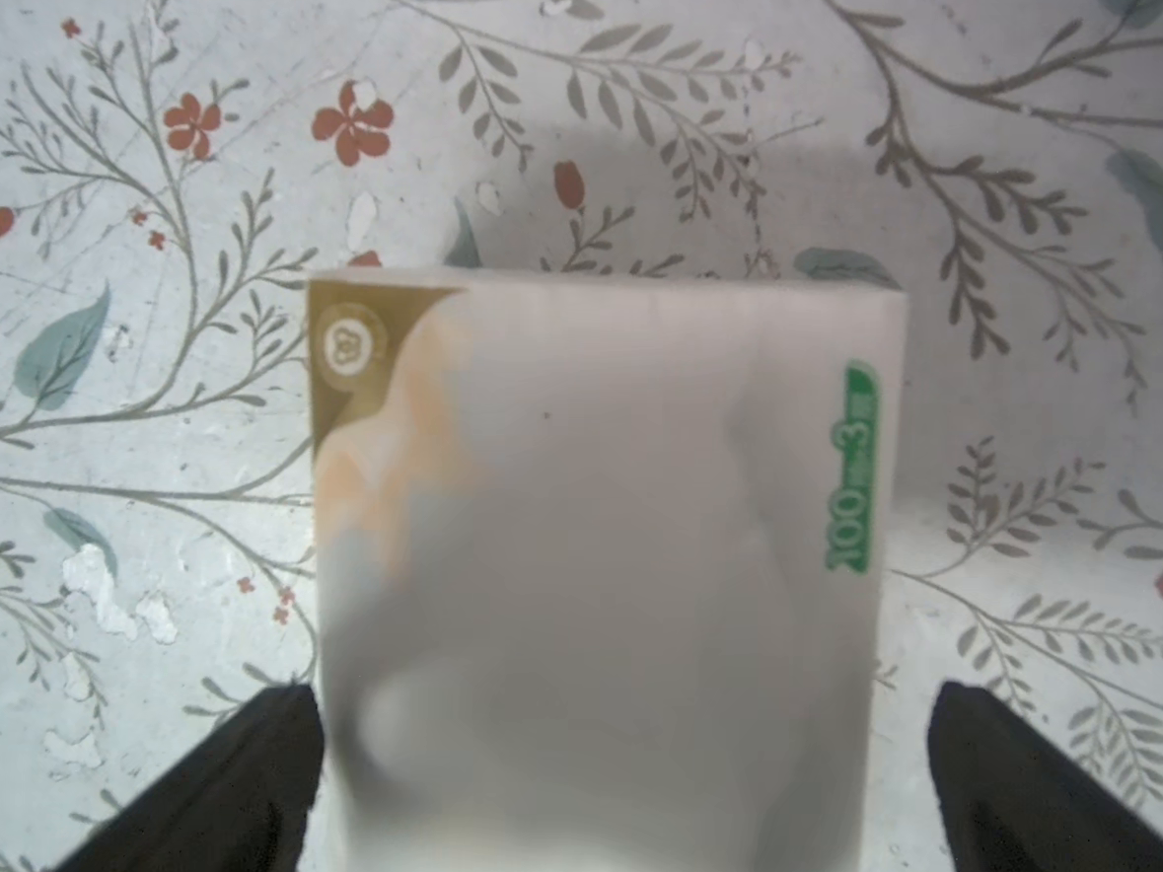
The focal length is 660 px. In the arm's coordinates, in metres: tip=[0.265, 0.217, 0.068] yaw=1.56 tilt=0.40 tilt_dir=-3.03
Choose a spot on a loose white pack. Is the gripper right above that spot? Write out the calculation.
Loose white pack: at (608, 490)
Spot straight below the gripper: (626, 730)
Gap right in the image ≈ -0.002 m
Gap up in the image ≈ 0.033 m
Image right, in the arm's axes = (cos(yaw), sin(yaw)) = (cos(1.56), sin(1.56)) = (0.011, 1.000)
Image up, in the arm's axes = (-sin(yaw), cos(yaw)) = (-1.000, 0.011)
Move = gap right * image right + gap up * image up = -0.002 * (0.011, 1.000) + 0.033 * (-1.000, 0.011) = (-0.033, -0.002) m
Target = tip + move = (0.265, 0.217) + (-0.033, -0.002) = (0.232, 0.215) m
Distance to move = sqrt((-0.033)^2 + (-0.002)^2) = 0.033 m
Lined up (within 0.02 m)? 0.033 >= 0.02, so no
